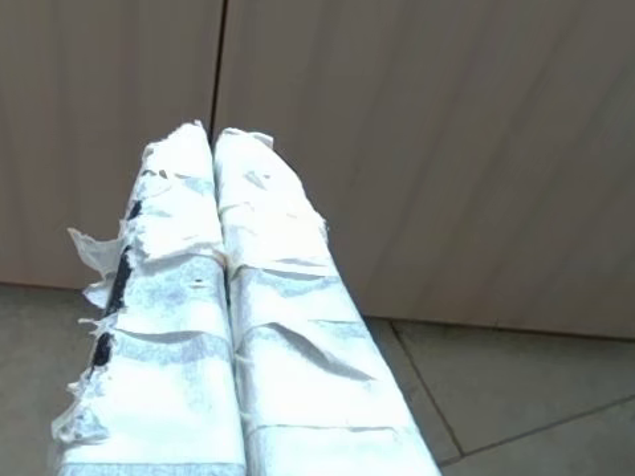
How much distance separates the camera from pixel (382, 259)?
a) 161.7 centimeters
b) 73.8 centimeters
b)
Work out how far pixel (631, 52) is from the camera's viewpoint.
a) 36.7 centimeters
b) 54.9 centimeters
b)
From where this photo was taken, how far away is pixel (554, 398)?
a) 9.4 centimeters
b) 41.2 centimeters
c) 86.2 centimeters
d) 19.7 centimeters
c)
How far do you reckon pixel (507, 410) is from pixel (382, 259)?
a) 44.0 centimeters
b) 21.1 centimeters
b)
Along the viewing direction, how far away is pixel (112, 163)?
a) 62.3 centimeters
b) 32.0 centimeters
a)
